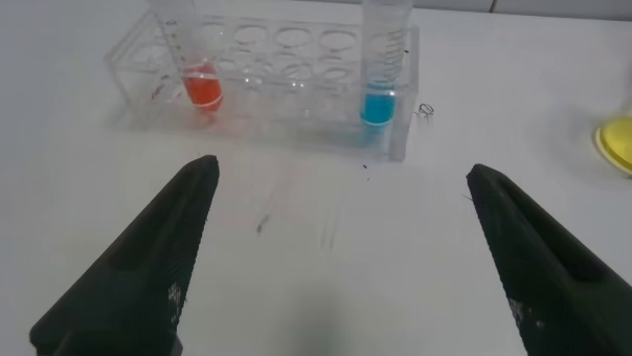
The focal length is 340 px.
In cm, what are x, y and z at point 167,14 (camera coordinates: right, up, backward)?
(-9.9, 11.0, -22.8)

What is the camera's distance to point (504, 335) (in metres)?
0.200

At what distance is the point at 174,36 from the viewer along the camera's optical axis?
240 millimetres

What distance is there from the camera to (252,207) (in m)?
0.263

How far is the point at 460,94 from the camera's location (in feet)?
1.098

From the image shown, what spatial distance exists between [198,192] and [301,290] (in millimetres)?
140

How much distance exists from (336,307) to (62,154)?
0.943 ft

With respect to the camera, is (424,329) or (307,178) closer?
(424,329)

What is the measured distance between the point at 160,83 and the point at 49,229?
0.184 meters

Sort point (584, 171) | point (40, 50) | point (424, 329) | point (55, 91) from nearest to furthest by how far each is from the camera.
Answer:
point (424, 329) < point (584, 171) < point (55, 91) < point (40, 50)

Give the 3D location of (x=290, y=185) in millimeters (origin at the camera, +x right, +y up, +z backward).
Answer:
(-21, -6, -274)

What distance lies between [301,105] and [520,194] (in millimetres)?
242

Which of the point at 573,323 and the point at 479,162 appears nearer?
the point at 573,323

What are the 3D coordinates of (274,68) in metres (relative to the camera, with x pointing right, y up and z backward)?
(-0.034, 0.090, -0.283)

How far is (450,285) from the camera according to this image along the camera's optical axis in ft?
0.721

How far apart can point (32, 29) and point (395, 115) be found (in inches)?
19.29

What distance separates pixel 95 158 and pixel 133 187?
5.8 centimetres

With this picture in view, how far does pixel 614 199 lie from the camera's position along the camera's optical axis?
256 millimetres

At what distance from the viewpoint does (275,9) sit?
44.7cm

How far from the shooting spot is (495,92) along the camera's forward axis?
0.335 meters

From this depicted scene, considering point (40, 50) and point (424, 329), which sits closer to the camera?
point (424, 329)

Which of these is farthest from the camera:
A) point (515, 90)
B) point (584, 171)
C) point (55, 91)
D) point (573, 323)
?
point (55, 91)

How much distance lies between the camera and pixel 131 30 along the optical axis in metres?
0.428
